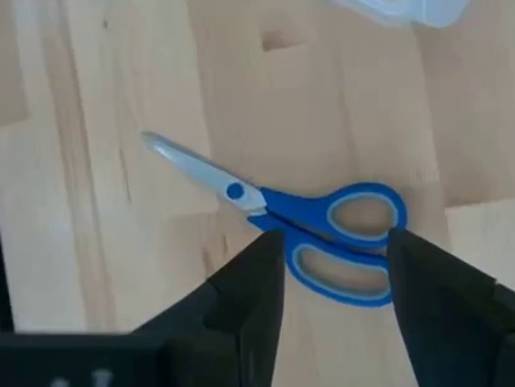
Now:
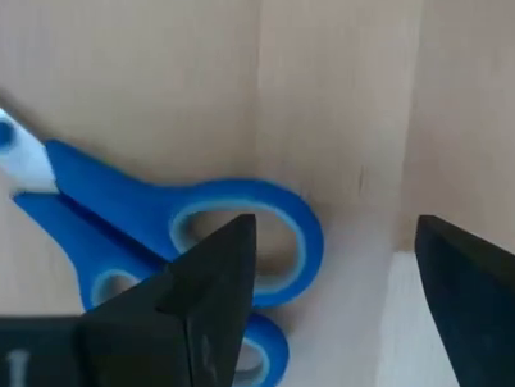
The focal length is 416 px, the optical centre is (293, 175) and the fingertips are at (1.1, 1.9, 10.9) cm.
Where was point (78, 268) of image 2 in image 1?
[283, 246]
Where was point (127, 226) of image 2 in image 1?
[305, 220]
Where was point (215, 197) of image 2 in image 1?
[345, 195]
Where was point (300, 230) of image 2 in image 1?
[392, 202]
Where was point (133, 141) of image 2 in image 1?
[300, 179]
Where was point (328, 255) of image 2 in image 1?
[410, 215]
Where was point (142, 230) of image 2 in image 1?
[313, 221]
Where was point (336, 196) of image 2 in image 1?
[407, 182]
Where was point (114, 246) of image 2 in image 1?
[300, 232]
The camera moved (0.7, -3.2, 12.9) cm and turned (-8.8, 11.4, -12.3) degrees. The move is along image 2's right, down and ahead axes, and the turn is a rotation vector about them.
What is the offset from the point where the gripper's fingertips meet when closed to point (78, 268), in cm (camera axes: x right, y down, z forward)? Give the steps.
Match in image 1: (283, 246)
Lens distortion: small
Without the rotation = (283, 246) rotated by (8.8, -11.4, 12.3) degrees = (191, 170)
Shift in x = 191 - 78 = 113 px
Pixels from centre = 191 - 293 = -102 px
Depth = (focal length × move right - pixels from centre × move ahead) / shift = (416 × 0.7 - (-102) × 12.9) / 113 = (291.2 - (-1315.8)) / 113 = 1607 / 113 = 14.2 cm
Right of the camera = (x - centre x) × depth / focal length = (78 - 293) × 14.2 / 416 = -7.3 cm
Down from the camera = (y - centre y) × depth / focal length = (268 - 175) × 14.2 / 416 = 3.2 cm
From the fingertips = (right, down, depth) - fingertips = (-7.3, 3.2, 14.2) - (1.1, 1.9, 10.9) = (-8.4, 1.3, 3.3) cm
Between the fingers? no
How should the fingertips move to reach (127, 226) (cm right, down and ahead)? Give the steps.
Match in image 1: (305, 220)
Lens distortion: small
Without the rotation = (305, 220) rotated by (8.8, -11.4, 12.3) degrees = (219, 149)
Shift in x = 219 - 127 = 92 px
Pixels from centre = 219 - 293 = -74 px
Depth = (focal length × move right - pixels from centre × move ahead) / shift = (416 × 0.7 - (-74) × 12.9) / 92 = (291.2 - (-954.6)) / 92 = 1245.8 / 92 = 13.5 cm
Right of the camera = (x - centre x) × depth / focal length = (127 - 293) × 13.5 / 416 = -5.4 cm
Down from the camera = (y - centre y) × depth / focal length = (226 - 175) × 13.5 / 416 = 1.7 cm
From the fingertips = (right, down, depth) - fingertips = (-5.4, 1.7, 13.5) - (1.1, 1.9, 10.9) = (-6.5, -0.2, 2.6) cm
Between the fingers? no
